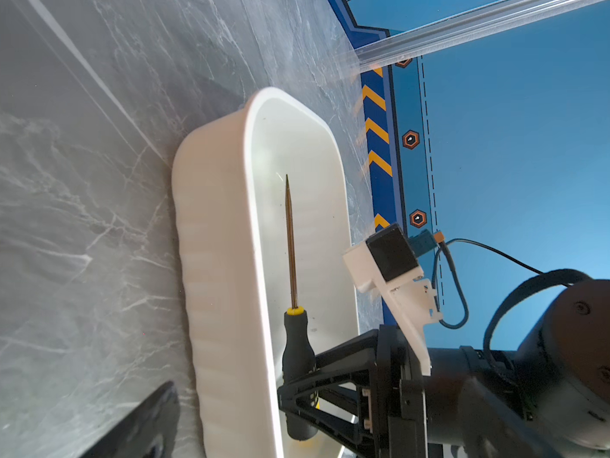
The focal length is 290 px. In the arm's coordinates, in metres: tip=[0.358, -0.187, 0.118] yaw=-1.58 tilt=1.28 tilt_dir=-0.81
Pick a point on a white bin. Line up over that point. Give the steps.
White bin: at (213, 256)
Where the gripper would land: (104, 377)
Gap right in the picture ≈ 0.024 m
Gap up in the picture ≈ 0.054 m
Picture right, in the arm's axes = (cos(yaw), sin(yaw)) = (cos(-1.58), sin(-1.58)) = (-0.009, -1.000)
Picture up, in the arm's axes = (-sin(yaw), cos(yaw)) = (1.000, -0.009)
Move = gap right × picture right + gap up × picture up = 0.024 × (-0.009, -1.000) + 0.054 × (1.000, -0.009) = (0.054, -0.024) m
Target = tip + move = (0.358, -0.187) + (0.054, -0.024) = (0.412, -0.211) m
Distance to move = √(0.054² + (-0.024)²) = 0.059 m
Lined up already (within 0.02 m)? 0.059 ≥ 0.02, so no
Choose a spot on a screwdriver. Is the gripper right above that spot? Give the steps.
Screwdriver: at (296, 333)
Where the gripper would land: (104, 377)
Gap right in the picture ≈ 0.114 m
Gap up in the picture ≈ 0.014 m
Picture right, in the arm's axes = (cos(yaw), sin(yaw)) = (cos(-1.58), sin(-1.58)) = (-0.009, -1.000)
Picture up, in the arm's axes = (-sin(yaw), cos(yaw)) = (1.000, -0.009)
Move = gap right × picture right + gap up × picture up = 0.114 × (-0.009, -1.000) + 0.014 × (1.000, -0.009) = (0.013, -0.114) m
Target = tip + move = (0.358, -0.187) + (0.013, -0.114) = (0.371, -0.301) m
Distance to move = √(0.013² + (-0.114)²) = 0.115 m
Lined up (within 0.02 m)? 0.115 ≥ 0.02, so no
